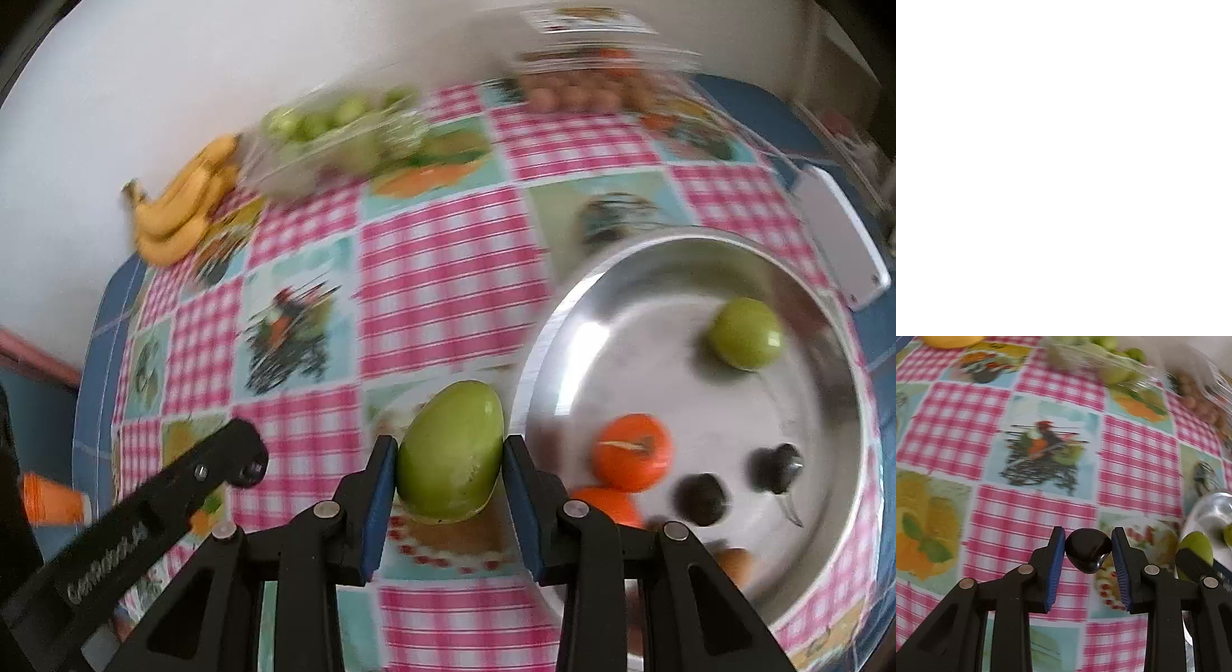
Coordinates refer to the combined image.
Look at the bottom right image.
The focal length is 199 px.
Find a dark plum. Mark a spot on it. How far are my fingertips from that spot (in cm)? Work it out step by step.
Where the fingertips would meet: at (1085, 531), depth: about 13.1 cm
Dark plum: at (1087, 548), depth: about 11.6 cm
Forward = object depth - fingertip depth = 11.6 - 13.1 = -1.5 cm
Right of the fingertips: about 0.1 cm
Down from the fingertips: about 0.7 cm
Straight-line distance = sqrt(forward^2 + right^2 + down^2) = sqrt((-1.5)^2 + 0.1^2 + 0.7^2) = 1.7 cm
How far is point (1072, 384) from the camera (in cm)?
25.9
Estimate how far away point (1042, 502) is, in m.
0.193
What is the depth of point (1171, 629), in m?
0.045
